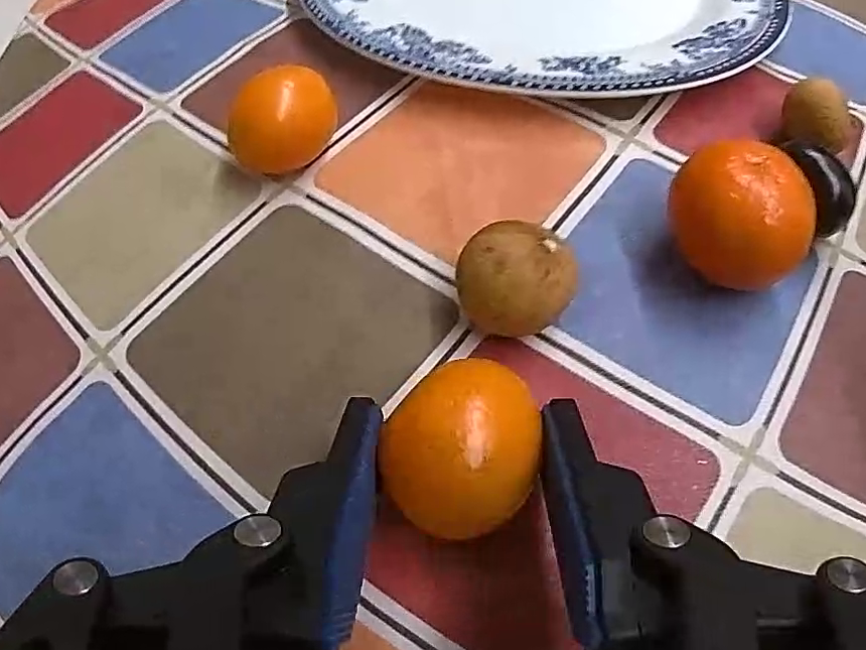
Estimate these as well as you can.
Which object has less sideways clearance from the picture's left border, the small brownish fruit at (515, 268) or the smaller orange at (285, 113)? The smaller orange.
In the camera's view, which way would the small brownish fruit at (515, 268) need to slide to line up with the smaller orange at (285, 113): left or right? Left.
